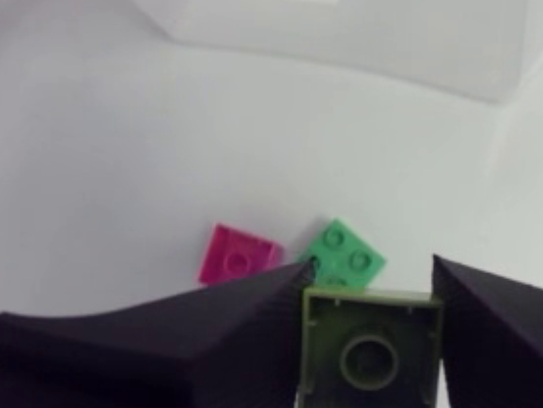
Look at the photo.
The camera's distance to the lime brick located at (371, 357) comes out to 0.097 meters.
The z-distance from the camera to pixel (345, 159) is 0.233 meters.
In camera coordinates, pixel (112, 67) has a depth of 0.293 meters.
